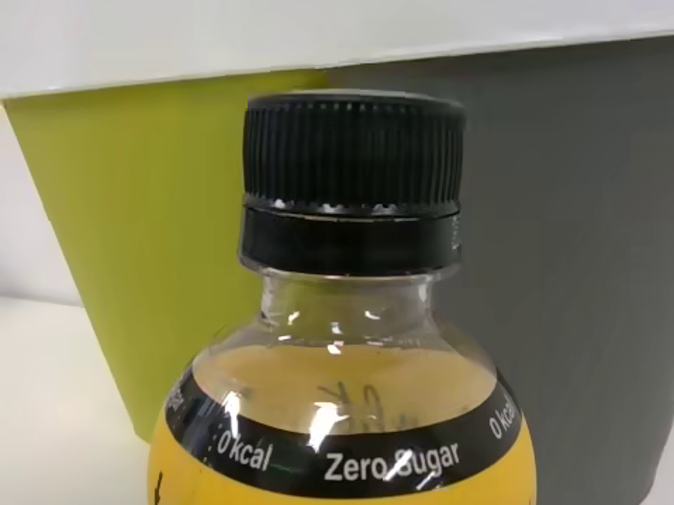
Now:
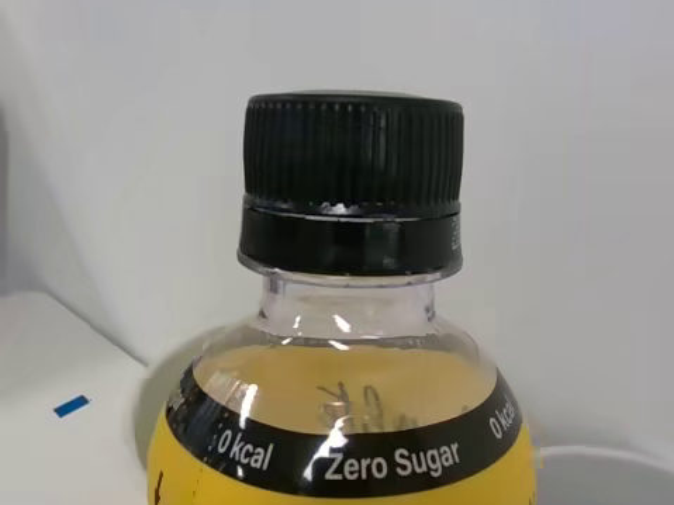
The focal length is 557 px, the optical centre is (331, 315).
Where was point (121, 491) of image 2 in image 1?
[29, 374]
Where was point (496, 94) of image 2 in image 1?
out of view
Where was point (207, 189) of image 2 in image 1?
[55, 28]
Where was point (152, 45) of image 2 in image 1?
out of view
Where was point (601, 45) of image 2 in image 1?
out of view
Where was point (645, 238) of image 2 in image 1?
out of view
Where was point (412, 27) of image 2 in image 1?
out of view
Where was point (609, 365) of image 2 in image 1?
out of view
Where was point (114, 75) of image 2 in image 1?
out of view
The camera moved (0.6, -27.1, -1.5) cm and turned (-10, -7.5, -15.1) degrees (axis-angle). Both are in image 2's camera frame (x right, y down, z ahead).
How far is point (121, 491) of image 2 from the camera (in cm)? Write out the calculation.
In image 1: (29, 374)
Lens distortion: small
Without the rotation = (29, 374) rotated by (10, 7.5, 15.1) degrees = (123, 209)
Shift in y = 209 − 491 = -282 px
Pixels from centre = 209 − 315 = -106 px
Depth = (focal length × move down − pixels from centre × move ahead) / shift = (557 × (-27.1) − (-106) × (-1.5)) / (-282) = (-15094.7 − 159) / (-282) = -15253.7 / (-282) = 54.1 cm
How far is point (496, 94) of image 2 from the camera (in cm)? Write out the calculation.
In image 1: out of view, so can't triangulate
Depth ≈ 27.6 cm
